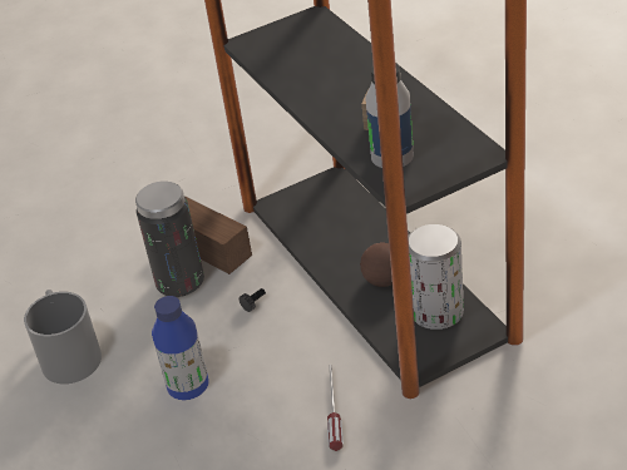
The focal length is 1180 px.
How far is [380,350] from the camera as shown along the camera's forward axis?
144.5cm

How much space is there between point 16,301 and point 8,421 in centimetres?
21.6

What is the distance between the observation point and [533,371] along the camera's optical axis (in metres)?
1.407

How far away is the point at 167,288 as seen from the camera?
1.554 m

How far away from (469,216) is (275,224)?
269mm

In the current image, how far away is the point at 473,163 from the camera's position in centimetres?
126.6

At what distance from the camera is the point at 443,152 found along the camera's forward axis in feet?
4.222

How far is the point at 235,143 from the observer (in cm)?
160.6

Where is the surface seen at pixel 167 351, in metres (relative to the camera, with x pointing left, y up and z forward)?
(0.170, -0.136, 1.375)

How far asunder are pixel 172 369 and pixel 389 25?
53.3 cm

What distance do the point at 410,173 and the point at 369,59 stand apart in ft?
0.769

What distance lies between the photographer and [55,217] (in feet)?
5.663

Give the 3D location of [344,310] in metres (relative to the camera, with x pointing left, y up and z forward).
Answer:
(-0.039, -0.096, 1.504)

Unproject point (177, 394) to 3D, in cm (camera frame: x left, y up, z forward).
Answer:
(16.4, -19.2, 142.4)

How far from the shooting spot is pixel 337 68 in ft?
4.708

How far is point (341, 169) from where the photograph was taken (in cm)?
172.3
